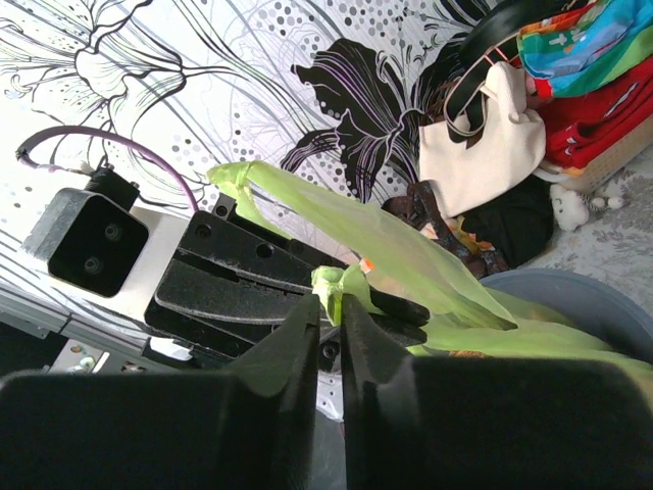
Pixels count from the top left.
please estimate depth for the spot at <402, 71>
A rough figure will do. about 0.82 metres
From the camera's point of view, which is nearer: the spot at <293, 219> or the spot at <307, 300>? the spot at <307, 300>
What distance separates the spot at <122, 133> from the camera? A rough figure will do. about 0.67 metres
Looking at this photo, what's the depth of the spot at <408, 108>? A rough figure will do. about 0.86 metres
